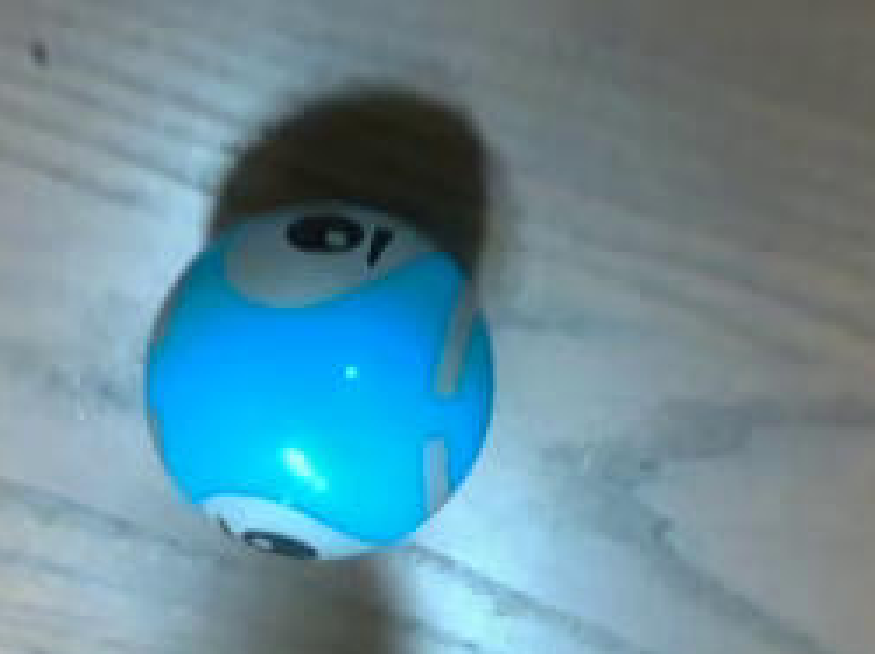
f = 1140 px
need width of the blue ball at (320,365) roughly 55 mm
